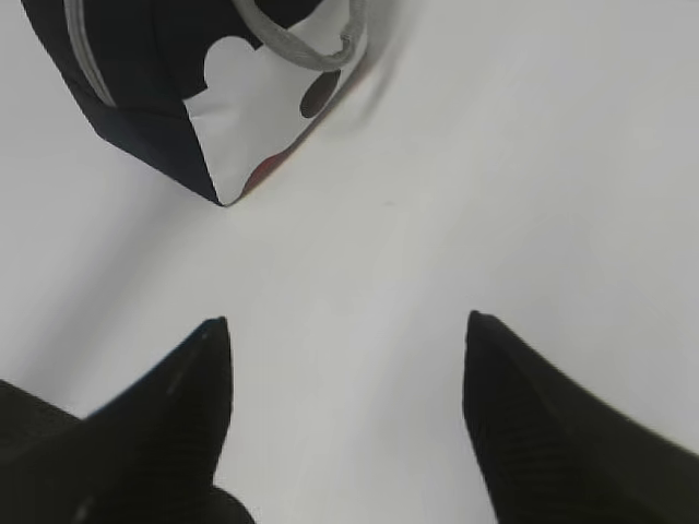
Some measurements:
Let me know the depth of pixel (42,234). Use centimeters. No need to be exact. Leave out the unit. 43
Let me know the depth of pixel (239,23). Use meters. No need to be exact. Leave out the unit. 0.33
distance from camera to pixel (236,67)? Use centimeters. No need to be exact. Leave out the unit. 35
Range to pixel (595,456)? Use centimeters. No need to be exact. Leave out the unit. 7
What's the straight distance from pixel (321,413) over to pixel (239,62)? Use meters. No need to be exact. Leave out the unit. 0.24
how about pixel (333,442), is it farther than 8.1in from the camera yes
